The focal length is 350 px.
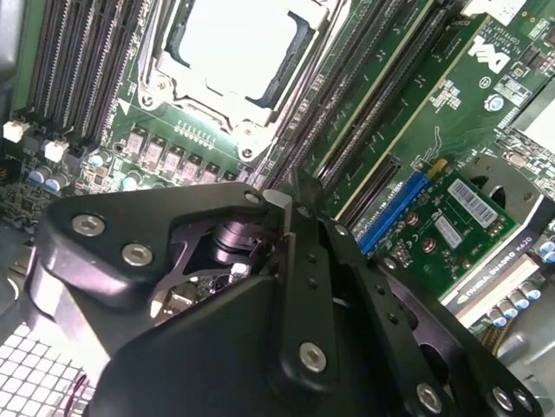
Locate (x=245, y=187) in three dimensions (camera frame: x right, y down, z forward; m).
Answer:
(-0.011, -0.007, 0.123)

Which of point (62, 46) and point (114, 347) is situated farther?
point (62, 46)

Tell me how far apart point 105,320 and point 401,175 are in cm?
16.1

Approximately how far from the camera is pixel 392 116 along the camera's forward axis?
16.0 centimetres

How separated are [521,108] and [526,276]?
0.096m

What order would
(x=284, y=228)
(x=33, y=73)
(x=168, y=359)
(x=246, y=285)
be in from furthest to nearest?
(x=33, y=73) > (x=284, y=228) > (x=246, y=285) > (x=168, y=359)

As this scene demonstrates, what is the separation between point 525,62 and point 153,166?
0.623 feet

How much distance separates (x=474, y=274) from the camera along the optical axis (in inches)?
5.10

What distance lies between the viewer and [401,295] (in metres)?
0.114

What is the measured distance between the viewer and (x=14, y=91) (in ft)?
0.559

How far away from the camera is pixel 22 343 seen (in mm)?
165

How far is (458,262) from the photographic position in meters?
0.133

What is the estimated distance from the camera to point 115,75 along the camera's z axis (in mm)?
166

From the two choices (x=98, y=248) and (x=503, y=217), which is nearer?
(x=98, y=248)

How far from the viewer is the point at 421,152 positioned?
0.179m

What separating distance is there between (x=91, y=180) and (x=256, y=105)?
4.15 inches

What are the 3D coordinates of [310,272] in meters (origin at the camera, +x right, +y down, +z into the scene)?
(0.009, 0.018, 0.091)

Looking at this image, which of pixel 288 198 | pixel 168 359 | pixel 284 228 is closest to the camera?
pixel 168 359

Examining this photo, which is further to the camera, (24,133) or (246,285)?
(24,133)

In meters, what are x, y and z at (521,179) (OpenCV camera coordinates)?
(0.093, -0.010, 0.128)

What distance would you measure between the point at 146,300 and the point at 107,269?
0.036ft

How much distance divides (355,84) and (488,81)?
0.063 m

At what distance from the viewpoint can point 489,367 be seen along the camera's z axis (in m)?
0.091
